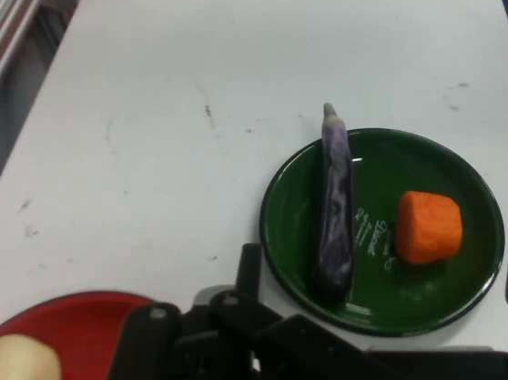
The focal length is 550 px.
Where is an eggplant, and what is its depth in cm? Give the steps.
Position in the image: (333, 204)
Edges: (320, 203), (353, 205)
Apparent size = √((353 − 320)² + (205 − 203)²) = 33 px
Physical size ≈ 3.0 cm
Depth = focal length × physical size ÷ apparent size = 550 × 3.0 ÷ 33 = 50.0 cm
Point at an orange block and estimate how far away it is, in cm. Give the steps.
Position in the image: (430, 226)
Edges: (428, 192), (428, 264)
Apparent size = 264 − 192 = 72 px
Physical size ≈ 6.4 cm
Depth = focal length × physical size ÷ apparent size = 550 × 6.4 ÷ 72 = 48.9 cm
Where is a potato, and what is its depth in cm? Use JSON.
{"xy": [25, 359], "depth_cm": 41.4}
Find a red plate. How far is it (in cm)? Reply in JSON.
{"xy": [87, 321], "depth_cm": 46.9}
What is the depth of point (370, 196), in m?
0.558
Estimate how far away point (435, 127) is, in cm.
61.9
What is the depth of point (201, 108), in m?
0.655
